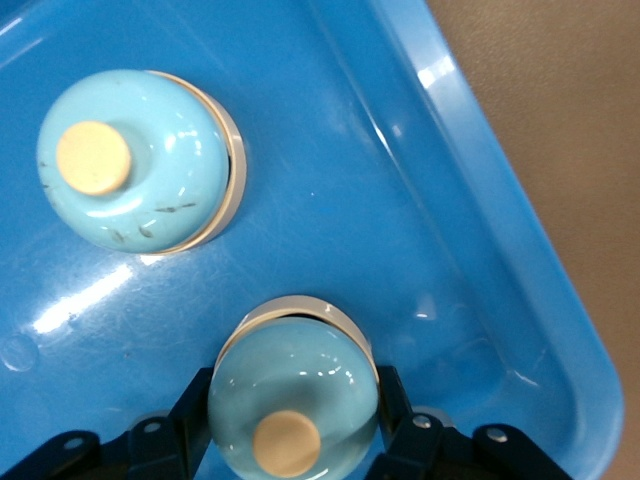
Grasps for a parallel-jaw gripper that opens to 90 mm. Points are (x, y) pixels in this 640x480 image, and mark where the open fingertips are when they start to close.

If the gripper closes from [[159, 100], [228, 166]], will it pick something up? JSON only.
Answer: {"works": false, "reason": "too_narrow"}

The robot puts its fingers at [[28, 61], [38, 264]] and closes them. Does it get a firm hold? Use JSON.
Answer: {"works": false, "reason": "misses"}

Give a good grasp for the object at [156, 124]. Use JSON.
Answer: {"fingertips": [[148, 280], [171, 46]]}

